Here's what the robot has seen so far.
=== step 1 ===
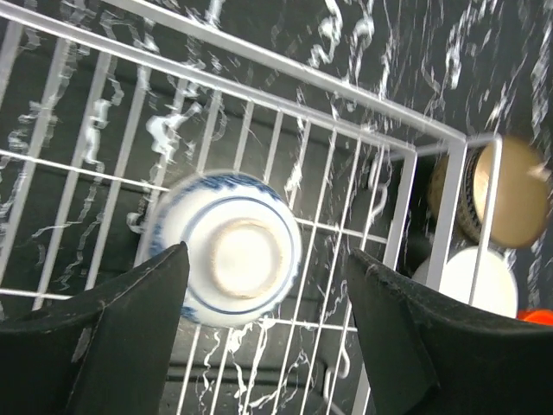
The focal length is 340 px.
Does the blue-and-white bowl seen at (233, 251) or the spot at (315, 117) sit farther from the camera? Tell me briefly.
the spot at (315, 117)
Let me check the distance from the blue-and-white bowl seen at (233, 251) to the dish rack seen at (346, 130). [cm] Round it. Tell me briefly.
approx 16 centimetres
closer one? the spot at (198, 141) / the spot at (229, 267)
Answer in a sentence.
The spot at (229, 267) is closer.
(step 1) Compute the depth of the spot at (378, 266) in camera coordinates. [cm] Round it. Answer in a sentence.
I'd estimate 11 centimetres.
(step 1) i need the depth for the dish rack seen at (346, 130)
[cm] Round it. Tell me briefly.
Roughly 29 centimetres from the viewpoint.
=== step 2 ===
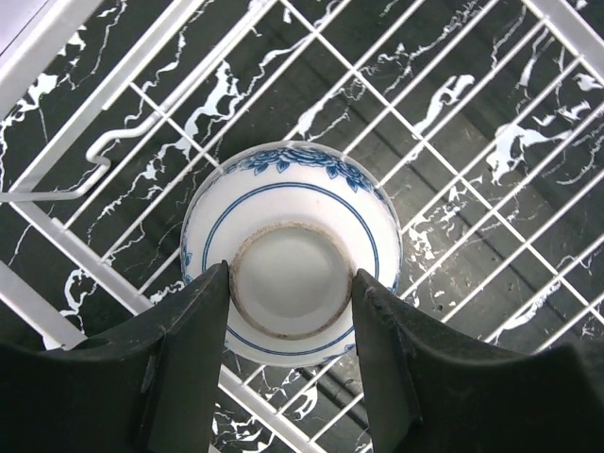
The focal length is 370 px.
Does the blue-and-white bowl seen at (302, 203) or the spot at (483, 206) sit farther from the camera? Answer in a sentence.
The spot at (483, 206) is farther.
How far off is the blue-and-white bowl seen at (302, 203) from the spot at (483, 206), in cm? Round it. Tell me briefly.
roughly 16 centimetres
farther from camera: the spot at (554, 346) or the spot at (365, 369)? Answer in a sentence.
The spot at (554, 346) is deeper.
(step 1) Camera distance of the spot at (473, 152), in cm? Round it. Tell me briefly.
Around 31 centimetres.
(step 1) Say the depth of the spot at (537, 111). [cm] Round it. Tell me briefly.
46 centimetres from the camera.
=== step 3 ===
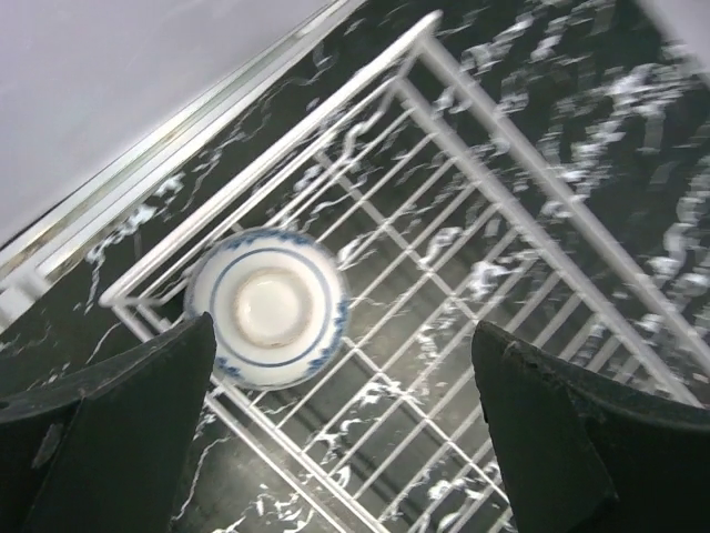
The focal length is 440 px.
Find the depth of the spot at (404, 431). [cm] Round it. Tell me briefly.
Somewhere near 38 centimetres.
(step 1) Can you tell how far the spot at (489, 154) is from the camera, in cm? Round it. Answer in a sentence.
The depth is 31 centimetres.
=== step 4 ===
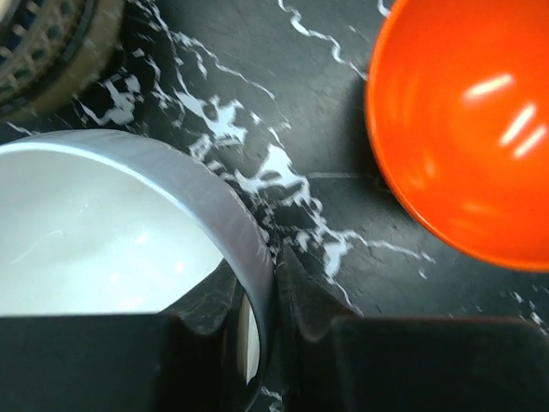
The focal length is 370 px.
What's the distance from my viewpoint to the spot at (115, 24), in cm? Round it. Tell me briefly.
Roughly 14 centimetres.
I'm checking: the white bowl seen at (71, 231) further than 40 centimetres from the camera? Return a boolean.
false
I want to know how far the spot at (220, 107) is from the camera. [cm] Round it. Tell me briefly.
18 centimetres, roughly.
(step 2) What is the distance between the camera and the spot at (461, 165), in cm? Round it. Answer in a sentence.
It's roughly 24 centimetres from the lens.
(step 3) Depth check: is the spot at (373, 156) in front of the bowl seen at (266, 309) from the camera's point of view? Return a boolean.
false
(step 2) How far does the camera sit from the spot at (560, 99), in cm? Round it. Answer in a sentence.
It's about 23 centimetres away.
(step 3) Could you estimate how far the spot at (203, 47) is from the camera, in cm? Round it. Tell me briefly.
About 32 centimetres.
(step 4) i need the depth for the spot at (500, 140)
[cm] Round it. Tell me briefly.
15 centimetres.
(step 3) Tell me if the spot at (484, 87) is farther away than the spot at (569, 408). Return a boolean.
true
